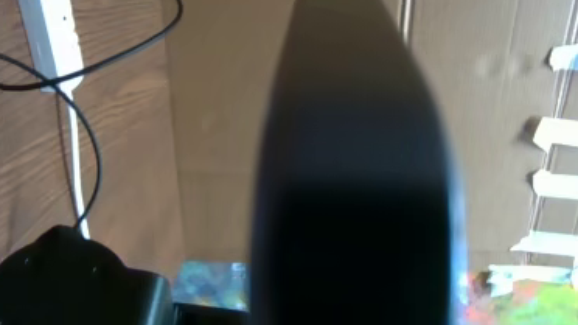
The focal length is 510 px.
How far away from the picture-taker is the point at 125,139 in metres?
0.769

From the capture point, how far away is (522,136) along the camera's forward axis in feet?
3.211

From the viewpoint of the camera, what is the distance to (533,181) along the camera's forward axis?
1.011 meters

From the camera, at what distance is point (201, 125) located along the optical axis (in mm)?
1012

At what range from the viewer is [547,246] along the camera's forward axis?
1064 mm

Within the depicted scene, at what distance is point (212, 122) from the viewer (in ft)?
3.308

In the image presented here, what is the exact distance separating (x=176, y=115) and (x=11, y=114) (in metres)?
0.526

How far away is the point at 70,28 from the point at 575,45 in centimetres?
83.9

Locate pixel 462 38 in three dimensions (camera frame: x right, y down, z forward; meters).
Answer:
(0.316, -0.225, 0.919)

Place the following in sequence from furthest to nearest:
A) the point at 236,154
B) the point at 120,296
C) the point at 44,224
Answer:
1. the point at 236,154
2. the point at 44,224
3. the point at 120,296

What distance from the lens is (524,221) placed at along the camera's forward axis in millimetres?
1045

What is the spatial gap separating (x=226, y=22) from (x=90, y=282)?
0.791 m

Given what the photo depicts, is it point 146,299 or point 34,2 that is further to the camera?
point 34,2

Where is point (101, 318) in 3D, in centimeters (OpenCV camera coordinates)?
(-7.4, 6.2, 19.9)

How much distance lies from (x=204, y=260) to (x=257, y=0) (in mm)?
565

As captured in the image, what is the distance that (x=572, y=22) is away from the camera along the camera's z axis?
0.896 m

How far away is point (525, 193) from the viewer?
1023 mm

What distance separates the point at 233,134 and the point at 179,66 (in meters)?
0.166

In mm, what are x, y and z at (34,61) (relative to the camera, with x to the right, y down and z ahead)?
(-258, -102, 522)

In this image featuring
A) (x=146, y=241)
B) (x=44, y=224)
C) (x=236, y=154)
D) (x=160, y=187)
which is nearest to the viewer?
(x=44, y=224)

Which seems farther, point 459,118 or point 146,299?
point 459,118

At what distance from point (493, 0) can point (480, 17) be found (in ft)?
0.112

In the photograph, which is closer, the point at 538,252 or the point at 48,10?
the point at 48,10
